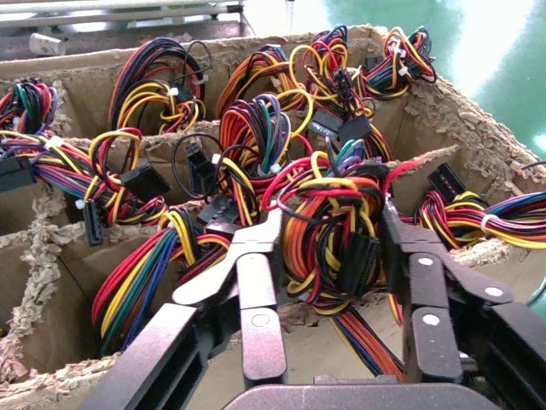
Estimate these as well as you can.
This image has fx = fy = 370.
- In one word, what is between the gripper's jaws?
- Wires
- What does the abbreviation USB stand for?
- Universal Serial Bus
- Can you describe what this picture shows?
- A two-jawed robotic gripper is at a bundle of colourful wires with black connectors, above a worn cardboard box whose compartments hold more bundles like it.
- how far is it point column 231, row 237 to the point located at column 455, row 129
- 7.5 in
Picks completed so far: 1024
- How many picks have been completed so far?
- 1024 picks have been completed so far.
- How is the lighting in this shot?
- The scene is brightly lit, with glare reflecting off the green floor.
